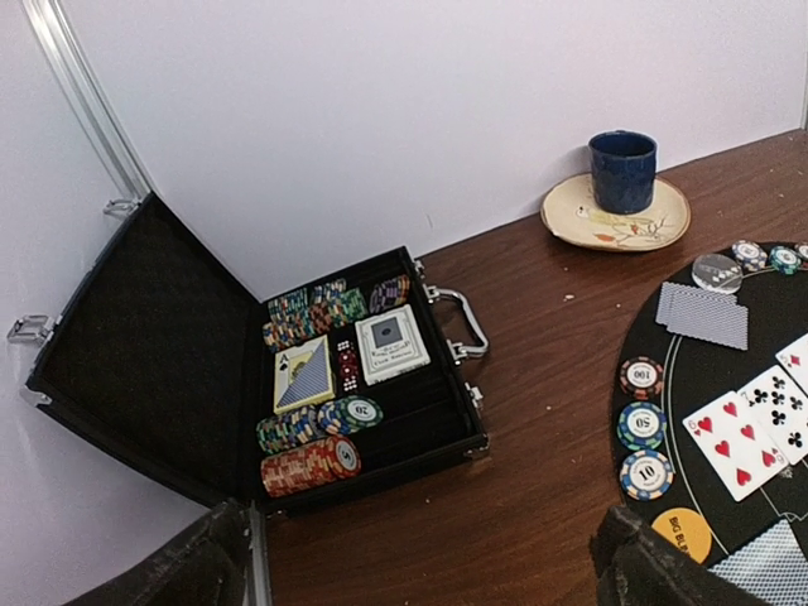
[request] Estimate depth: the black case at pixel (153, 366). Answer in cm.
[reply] It's about 30.5 centimetres away.
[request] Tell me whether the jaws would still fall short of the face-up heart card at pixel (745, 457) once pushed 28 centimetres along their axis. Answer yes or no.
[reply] No.
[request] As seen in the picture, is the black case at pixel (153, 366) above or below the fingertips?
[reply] The black case at pixel (153, 366) appears above the fingertips in the picture.
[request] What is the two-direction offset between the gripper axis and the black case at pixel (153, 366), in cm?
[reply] To center the black case at pixel (153, 366) on the tool axis, the gripper moves 22.0 centimetres left and 7.7 centimetres down.
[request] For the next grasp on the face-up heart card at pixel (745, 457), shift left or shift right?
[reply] Easy: right.
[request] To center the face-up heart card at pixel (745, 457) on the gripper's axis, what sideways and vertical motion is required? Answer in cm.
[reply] The sideways and vertical offset from the gripper's axis to the face-up heart card at pixel (745, 457) is 25.8 centimetres right and 12.0 centimetres down.
